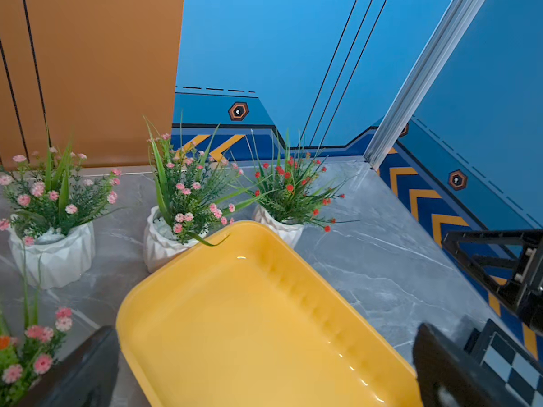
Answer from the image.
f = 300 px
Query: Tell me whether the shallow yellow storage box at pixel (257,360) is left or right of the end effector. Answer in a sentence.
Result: In the photo, the shallow yellow storage box is found to the left of the gripper.
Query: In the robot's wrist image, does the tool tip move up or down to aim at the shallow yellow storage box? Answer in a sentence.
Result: To line up on the shallow yellow storage box, the camera view shows the gripper should go down.
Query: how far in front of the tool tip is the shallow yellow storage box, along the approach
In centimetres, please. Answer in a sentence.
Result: Depth-wise, along the approach, the shallow yellow storage box lies in front of the fingers by 19.0 cm.
